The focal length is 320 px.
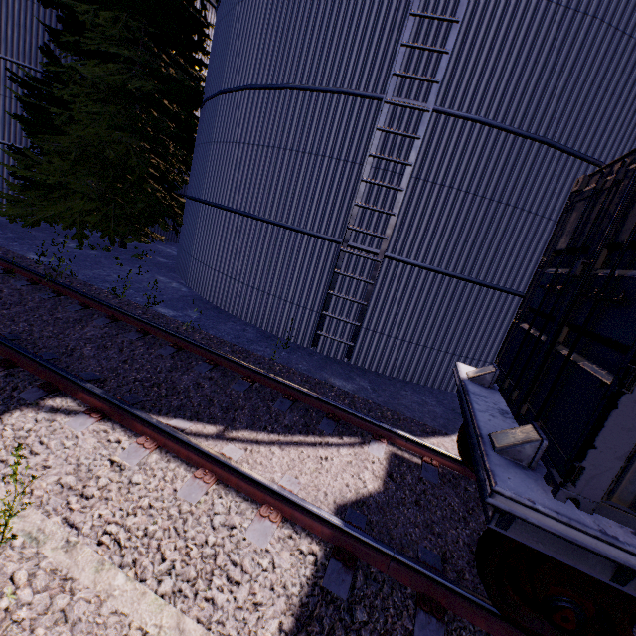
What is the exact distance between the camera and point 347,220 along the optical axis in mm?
7438

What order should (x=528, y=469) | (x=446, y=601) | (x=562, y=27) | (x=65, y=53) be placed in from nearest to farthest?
(x=528, y=469)
(x=446, y=601)
(x=562, y=27)
(x=65, y=53)

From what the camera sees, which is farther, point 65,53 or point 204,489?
point 65,53

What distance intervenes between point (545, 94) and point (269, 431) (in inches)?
325

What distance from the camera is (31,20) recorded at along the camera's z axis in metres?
12.3

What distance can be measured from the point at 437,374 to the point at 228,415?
5.54 meters

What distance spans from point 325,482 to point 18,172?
14343 mm

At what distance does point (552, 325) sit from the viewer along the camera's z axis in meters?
3.26

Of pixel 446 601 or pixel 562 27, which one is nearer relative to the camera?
pixel 446 601

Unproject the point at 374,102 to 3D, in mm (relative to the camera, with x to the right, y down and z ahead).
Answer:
(1212, -4646, 6867)

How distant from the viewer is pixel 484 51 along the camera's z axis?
6.27m

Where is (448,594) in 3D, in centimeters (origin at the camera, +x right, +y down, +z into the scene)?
(111, 236, 271)

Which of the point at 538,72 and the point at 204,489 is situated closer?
the point at 204,489

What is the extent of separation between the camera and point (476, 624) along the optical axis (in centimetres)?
260

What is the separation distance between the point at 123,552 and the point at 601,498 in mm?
3458

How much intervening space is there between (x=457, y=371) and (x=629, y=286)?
7.76 ft

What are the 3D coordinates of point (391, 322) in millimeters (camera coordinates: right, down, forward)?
(1765, 108, 7684)

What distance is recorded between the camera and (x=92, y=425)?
3.53m

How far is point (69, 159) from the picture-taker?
32.4 ft

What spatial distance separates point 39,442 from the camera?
3207 millimetres

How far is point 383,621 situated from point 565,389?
234 cm

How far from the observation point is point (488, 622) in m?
2.61

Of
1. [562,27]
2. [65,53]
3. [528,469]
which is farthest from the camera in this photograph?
[65,53]
